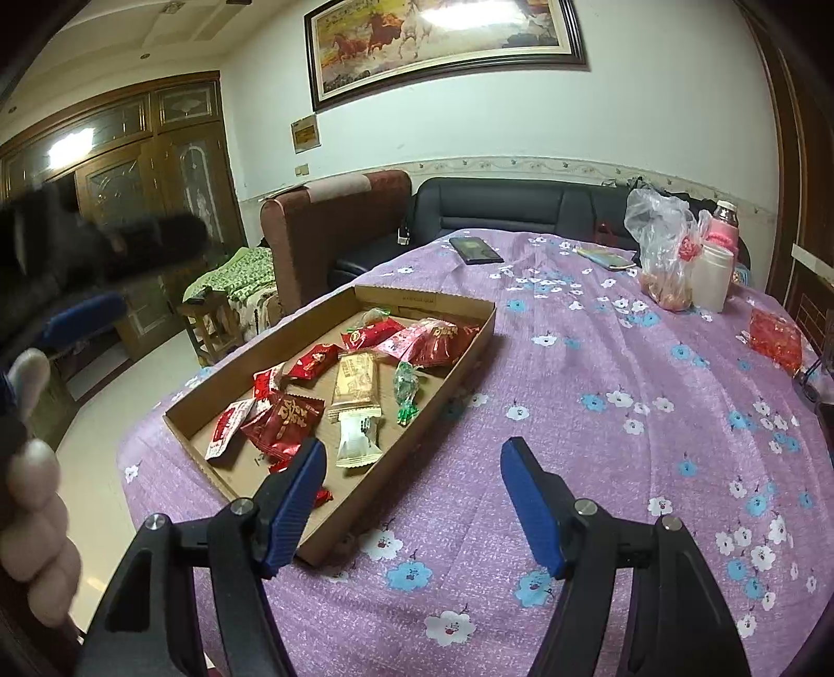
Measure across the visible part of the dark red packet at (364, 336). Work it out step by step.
True size ≈ 6.7 cm
Edges: (344, 344), (400, 324)
Size in the image = √((400 − 344)² + (344 − 324)²) = 59 px
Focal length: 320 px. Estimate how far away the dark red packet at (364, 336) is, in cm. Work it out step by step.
Depth = focal length × true size / size in the image = 320 × 6.7 / 59 = 36.3 cm
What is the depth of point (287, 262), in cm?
133.1
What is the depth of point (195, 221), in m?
0.080
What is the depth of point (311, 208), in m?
1.291
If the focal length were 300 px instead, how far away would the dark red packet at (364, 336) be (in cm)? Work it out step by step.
Depth = focal length × true size / size in the image = 300 × 6.7 / 59 = 34.1 cm
